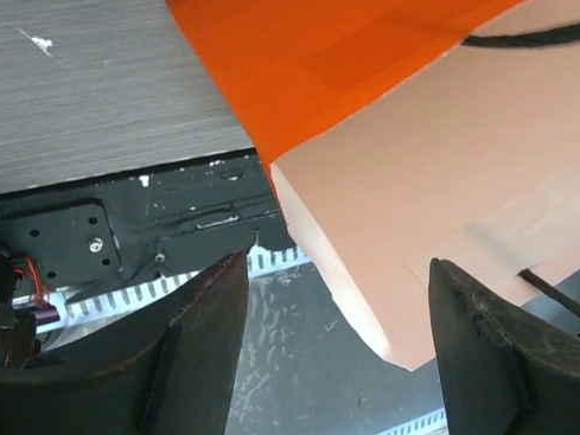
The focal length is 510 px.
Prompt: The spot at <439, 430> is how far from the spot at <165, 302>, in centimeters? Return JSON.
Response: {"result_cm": 77.7}

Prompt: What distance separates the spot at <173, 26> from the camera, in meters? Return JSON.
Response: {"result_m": 0.361}

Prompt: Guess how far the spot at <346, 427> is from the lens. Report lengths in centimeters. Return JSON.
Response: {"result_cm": 68.1}

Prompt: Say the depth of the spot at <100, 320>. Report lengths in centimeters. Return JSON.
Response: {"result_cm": 46.7}

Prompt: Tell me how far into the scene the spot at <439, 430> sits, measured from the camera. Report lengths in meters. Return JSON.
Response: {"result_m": 0.772}

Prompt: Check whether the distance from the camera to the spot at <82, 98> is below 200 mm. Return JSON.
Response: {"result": false}

